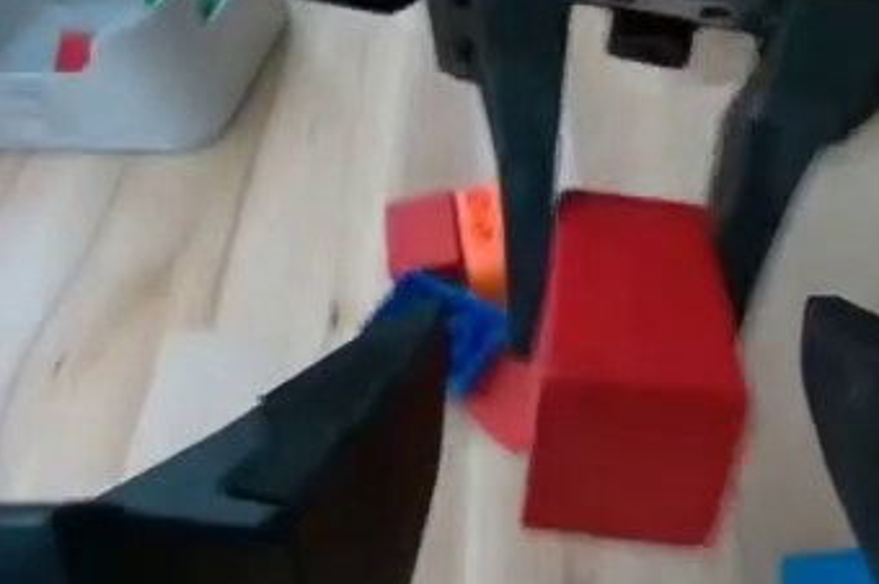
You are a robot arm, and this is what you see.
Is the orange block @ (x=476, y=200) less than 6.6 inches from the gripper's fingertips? Nope
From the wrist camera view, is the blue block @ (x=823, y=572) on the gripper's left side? Nope
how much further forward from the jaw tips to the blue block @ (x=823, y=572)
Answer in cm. About 9.1 centimetres
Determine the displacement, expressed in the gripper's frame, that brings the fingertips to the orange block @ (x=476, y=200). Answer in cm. Left by 3.9 centimetres / down by 6.5 centimetres / forward by 22.7 centimetres
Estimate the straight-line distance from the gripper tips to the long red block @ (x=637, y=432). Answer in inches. About 0.6 inches
